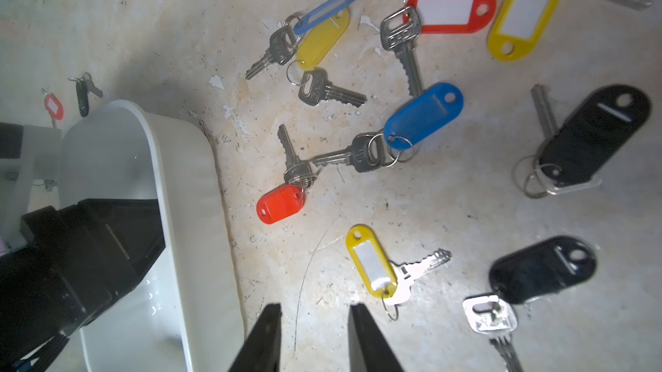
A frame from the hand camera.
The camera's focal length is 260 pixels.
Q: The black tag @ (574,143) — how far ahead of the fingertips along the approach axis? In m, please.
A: approximately 0.059 m
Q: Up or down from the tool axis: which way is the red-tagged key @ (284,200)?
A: down
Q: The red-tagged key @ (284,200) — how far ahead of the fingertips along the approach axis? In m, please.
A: approximately 0.112 m
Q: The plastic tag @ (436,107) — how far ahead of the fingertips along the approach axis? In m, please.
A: approximately 0.090 m
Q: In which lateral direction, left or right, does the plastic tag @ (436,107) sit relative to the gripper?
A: right
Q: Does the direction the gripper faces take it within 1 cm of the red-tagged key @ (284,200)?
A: no
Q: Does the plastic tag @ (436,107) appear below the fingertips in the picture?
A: no
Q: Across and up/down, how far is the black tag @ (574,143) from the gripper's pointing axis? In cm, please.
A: 13.4 cm right, 4.3 cm up
